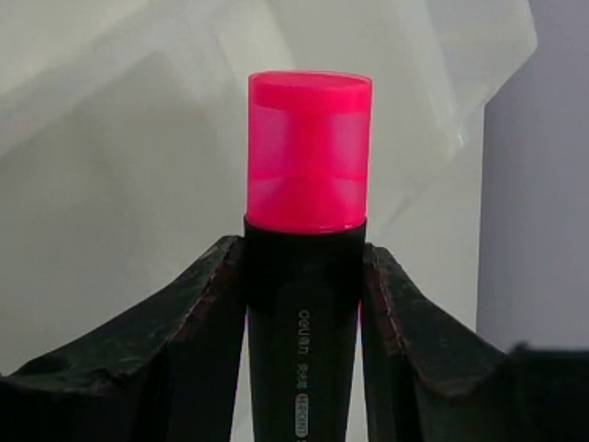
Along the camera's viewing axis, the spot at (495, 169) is 539 millimeters out.
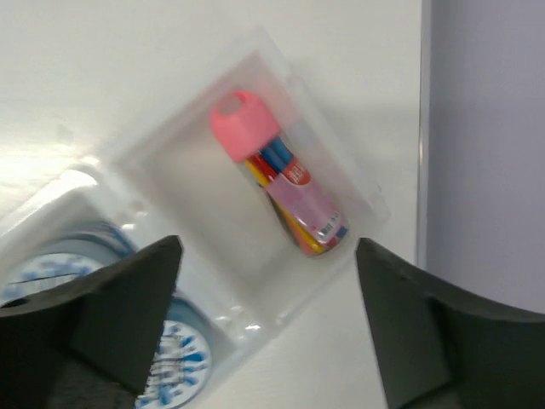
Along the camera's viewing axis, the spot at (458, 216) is 329 millimeters out.
